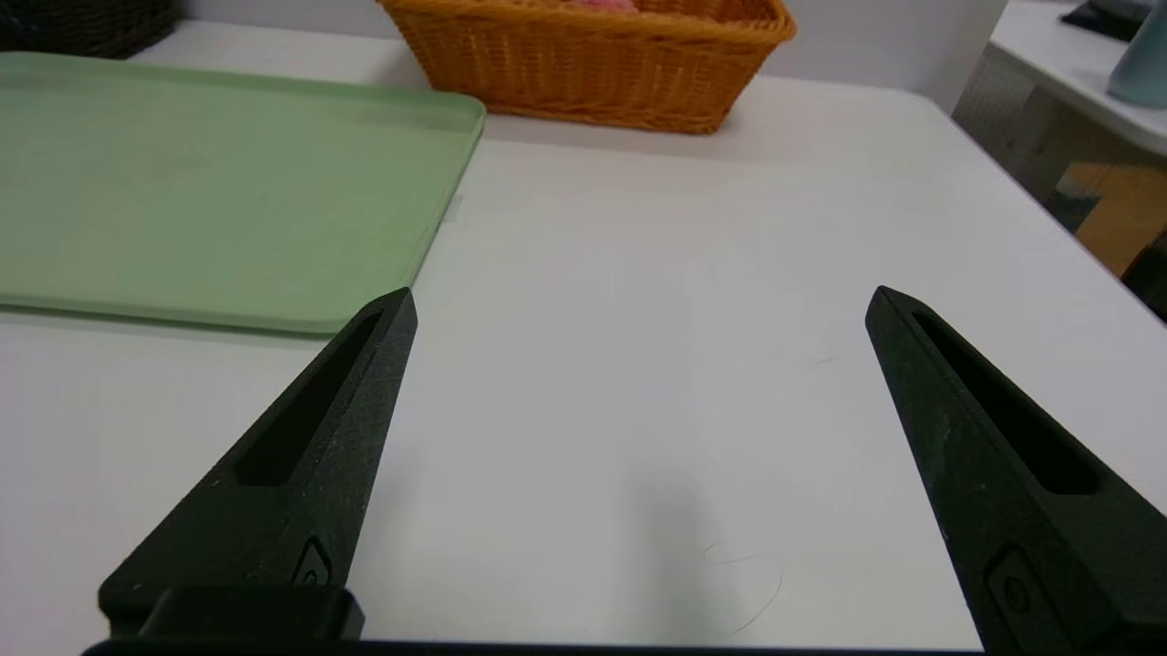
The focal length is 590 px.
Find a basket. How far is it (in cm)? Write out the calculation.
Pixel: (650, 69)
Edge pixels: (422, 66), (759, 66)
Size in the image = 759 − 422 = 337 px
Real size ≈ 24.0 cm
Distance from the camera = focal length × real size ÷ size in the image = 590 × 24.0 ÷ 337 = 42.0 cm
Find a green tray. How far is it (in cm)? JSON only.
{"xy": [224, 199], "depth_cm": 33.4}
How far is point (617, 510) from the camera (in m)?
0.210
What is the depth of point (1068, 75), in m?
0.675
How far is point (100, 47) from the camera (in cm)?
45.8
